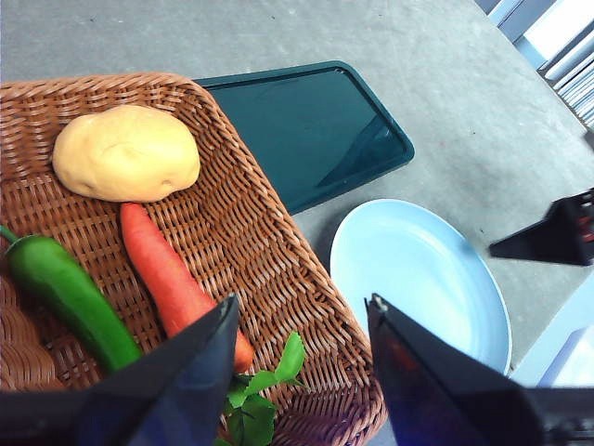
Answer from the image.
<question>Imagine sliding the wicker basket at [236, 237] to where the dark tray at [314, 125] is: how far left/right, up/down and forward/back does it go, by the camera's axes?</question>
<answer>0.063 m right, 0.119 m up, 0.145 m forward.</answer>
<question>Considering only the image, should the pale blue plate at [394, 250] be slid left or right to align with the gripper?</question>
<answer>Left.</answer>
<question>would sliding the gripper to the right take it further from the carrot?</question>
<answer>Yes.</answer>
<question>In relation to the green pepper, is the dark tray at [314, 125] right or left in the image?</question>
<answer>Right.</answer>
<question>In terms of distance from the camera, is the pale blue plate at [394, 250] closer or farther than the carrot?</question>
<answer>Farther.</answer>
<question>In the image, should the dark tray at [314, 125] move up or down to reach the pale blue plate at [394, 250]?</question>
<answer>Down.</answer>
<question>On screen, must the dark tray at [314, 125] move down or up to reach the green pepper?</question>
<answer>Down.</answer>
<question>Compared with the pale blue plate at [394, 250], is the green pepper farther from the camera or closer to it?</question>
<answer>Closer.</answer>
